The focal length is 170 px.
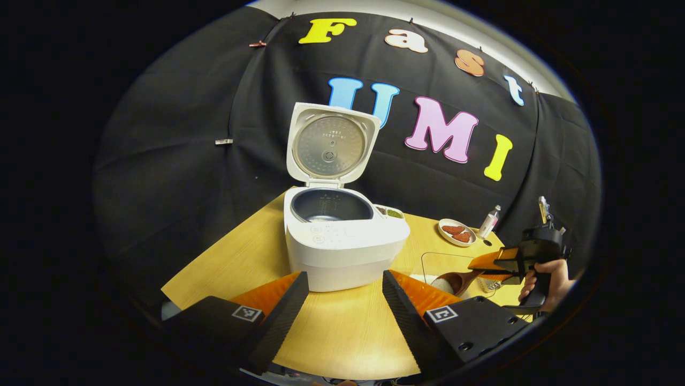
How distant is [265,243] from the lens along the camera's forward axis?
1.420 feet

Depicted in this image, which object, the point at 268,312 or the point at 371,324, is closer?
the point at 268,312

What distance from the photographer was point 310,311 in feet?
0.863

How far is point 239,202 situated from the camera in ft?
2.877

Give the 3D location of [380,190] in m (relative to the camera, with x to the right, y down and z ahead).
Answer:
(0.182, -0.031, 0.822)

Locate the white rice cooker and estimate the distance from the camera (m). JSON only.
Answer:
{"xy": [342, 244], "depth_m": 0.243}

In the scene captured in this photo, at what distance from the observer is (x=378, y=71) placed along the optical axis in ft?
1.937

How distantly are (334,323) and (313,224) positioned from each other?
231mm

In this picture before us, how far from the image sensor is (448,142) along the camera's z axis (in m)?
0.669

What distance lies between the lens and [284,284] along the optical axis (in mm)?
115

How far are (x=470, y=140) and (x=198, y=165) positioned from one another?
1321 millimetres

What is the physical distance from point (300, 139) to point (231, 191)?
68.7cm

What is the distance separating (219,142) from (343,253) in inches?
33.02

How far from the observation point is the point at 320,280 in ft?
0.917

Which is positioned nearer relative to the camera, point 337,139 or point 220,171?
point 337,139

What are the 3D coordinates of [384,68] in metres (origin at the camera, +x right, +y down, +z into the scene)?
(0.197, -0.685, 0.578)

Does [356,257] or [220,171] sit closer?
[356,257]

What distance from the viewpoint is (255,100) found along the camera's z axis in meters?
0.679
